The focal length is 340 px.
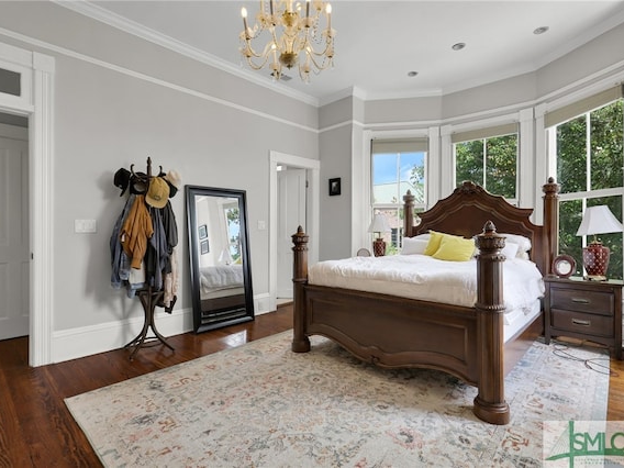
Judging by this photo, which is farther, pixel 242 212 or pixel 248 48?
pixel 242 212

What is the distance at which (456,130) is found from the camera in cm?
479

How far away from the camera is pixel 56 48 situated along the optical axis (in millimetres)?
2876

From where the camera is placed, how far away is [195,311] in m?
3.71

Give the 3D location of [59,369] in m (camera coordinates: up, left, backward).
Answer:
(-1.09, 2.03, -2.70)

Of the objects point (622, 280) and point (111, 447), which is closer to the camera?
point (111, 447)

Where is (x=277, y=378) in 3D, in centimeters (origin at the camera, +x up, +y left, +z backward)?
(-107, 26, -252)

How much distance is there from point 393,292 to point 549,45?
3.47 metres

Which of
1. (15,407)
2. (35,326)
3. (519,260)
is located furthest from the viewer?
(519,260)

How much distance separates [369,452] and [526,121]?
423cm

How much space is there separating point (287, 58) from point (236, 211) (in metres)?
2.40

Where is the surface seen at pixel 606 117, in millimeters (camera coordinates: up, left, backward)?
(1175, -2960, -3498)

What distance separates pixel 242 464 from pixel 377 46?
13.2 feet

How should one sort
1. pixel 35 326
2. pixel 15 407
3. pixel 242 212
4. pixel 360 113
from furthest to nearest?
1. pixel 360 113
2. pixel 242 212
3. pixel 35 326
4. pixel 15 407

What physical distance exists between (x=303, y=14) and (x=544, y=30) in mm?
2454

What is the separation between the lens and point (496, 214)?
3.97 m

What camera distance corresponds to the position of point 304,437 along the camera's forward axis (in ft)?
5.95

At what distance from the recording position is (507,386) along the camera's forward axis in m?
2.43

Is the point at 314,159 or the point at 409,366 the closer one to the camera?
the point at 409,366

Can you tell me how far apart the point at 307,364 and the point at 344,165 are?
10.2ft

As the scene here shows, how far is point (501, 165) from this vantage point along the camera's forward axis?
4.50 m

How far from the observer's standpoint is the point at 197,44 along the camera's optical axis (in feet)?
12.2

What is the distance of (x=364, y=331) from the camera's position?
265cm
